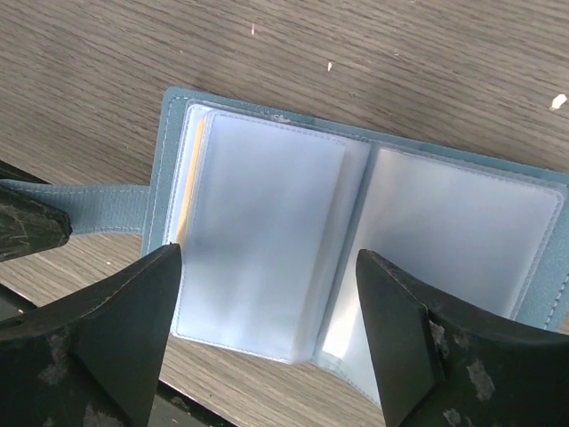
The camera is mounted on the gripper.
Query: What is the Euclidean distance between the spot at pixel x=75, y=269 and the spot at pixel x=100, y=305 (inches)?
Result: 5.0
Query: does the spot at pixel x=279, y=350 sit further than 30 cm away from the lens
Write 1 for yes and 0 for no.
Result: 0
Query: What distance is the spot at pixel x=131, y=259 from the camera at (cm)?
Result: 18.8
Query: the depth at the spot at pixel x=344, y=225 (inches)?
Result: 5.9
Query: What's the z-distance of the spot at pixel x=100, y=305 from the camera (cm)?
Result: 8.9
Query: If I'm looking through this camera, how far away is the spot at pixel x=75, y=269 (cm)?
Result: 19.7
